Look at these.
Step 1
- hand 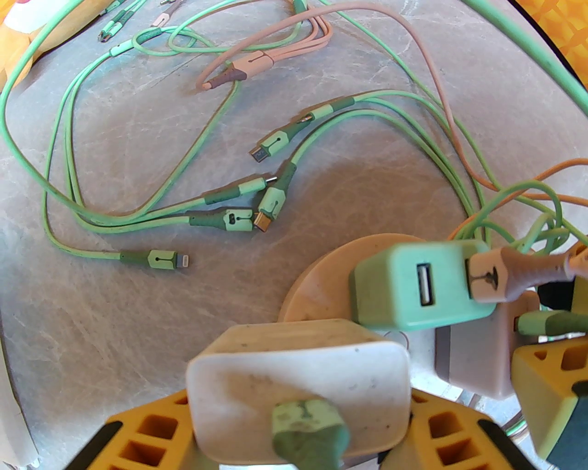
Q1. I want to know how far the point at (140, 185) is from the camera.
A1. 0.153 metres

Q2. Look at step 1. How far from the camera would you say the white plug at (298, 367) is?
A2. 0.065 metres

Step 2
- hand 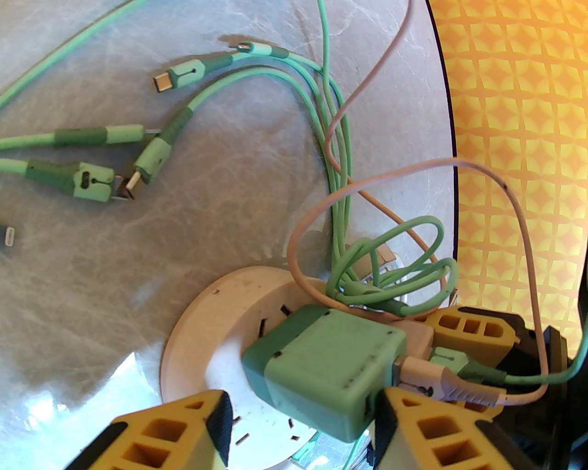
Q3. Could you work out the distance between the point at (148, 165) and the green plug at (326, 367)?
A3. 0.084 metres

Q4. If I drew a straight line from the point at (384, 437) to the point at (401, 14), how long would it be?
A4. 0.374 metres

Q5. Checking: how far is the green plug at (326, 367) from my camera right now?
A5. 0.088 metres

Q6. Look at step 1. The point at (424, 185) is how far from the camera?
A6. 0.167 metres

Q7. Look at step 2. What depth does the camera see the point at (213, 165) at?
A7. 0.116 metres

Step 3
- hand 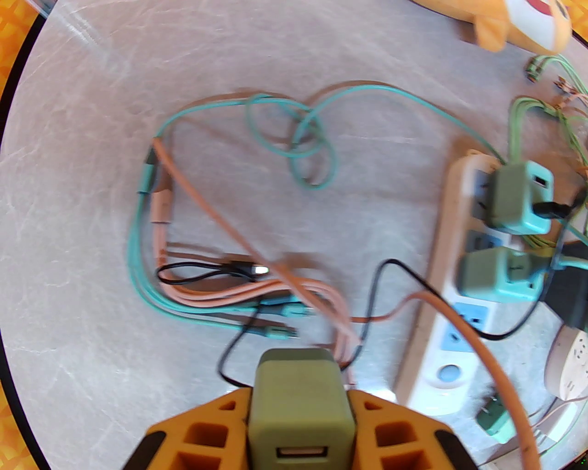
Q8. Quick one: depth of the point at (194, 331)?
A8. 0.207 metres

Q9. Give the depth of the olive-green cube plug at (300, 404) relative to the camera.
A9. 0.065 metres

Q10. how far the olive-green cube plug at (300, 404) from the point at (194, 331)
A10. 0.160 metres

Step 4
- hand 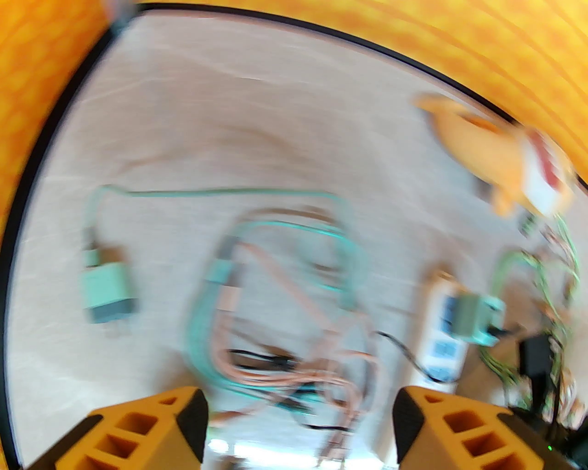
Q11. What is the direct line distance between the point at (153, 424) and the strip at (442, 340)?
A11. 0.255 metres

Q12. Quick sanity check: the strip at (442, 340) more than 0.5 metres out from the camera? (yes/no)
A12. no

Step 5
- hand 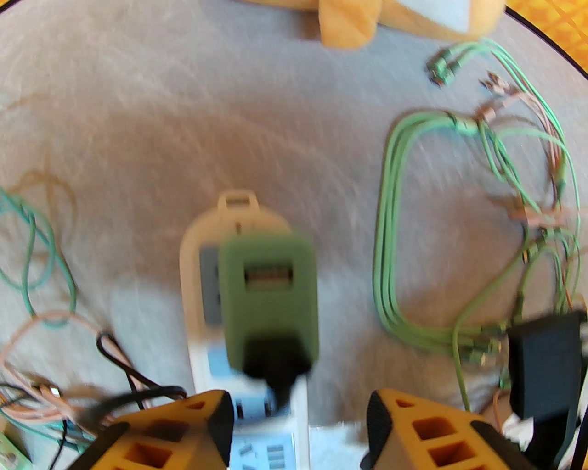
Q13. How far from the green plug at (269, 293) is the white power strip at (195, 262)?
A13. 0.050 metres

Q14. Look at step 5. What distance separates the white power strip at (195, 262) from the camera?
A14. 0.120 metres

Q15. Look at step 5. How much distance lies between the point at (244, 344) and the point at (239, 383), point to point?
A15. 0.051 metres

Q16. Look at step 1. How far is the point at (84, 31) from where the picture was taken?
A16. 0.168 metres

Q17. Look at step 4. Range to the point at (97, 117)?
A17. 0.256 metres

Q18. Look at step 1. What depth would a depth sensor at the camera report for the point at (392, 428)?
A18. 0.063 metres

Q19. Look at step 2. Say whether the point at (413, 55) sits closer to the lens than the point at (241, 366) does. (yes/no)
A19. no

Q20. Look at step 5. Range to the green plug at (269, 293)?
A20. 0.083 metres

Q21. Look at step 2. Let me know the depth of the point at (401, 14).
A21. 0.249 metres

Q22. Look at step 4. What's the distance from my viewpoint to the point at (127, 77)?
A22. 0.268 metres

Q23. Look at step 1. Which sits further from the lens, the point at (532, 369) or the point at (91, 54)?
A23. the point at (91, 54)

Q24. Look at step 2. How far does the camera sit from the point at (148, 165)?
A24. 0.088 metres

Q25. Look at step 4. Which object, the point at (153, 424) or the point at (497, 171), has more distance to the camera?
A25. the point at (497, 171)

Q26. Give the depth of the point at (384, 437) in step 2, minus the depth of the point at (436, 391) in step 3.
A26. -0.108 metres

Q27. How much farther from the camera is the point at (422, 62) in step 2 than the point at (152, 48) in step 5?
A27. 0.157 metres

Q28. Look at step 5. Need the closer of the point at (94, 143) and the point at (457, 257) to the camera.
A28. the point at (94, 143)

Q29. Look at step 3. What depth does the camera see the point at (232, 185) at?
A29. 0.203 metres

